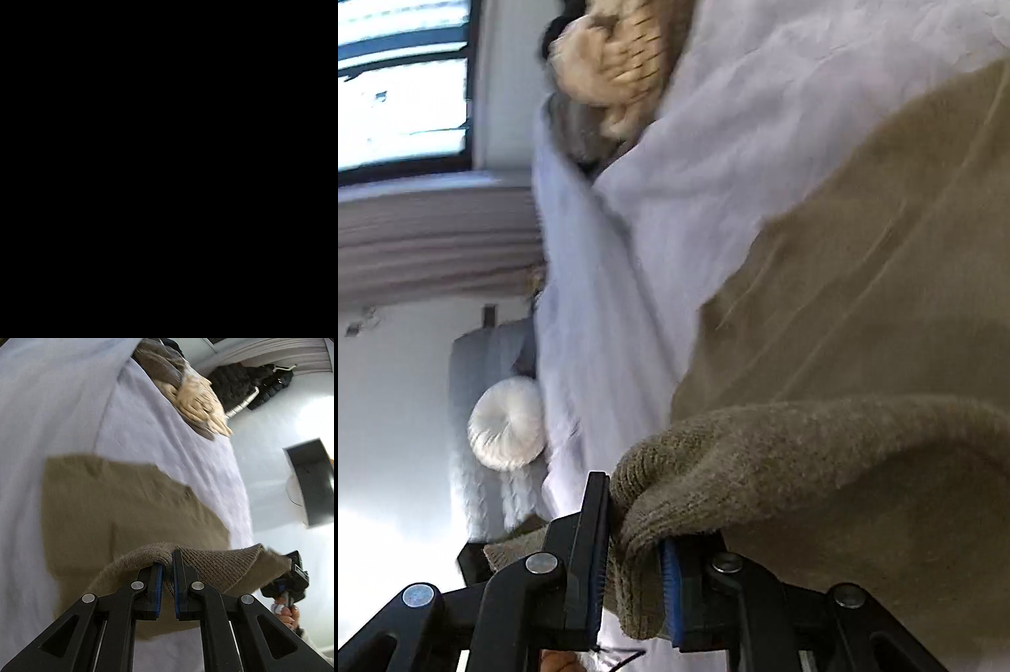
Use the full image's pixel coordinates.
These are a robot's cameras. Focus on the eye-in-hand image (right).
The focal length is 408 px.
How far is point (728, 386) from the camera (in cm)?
30.8
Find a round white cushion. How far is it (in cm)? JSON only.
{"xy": [506, 424], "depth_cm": 160.1}
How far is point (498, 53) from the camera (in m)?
1.36
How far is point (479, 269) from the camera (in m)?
2.30
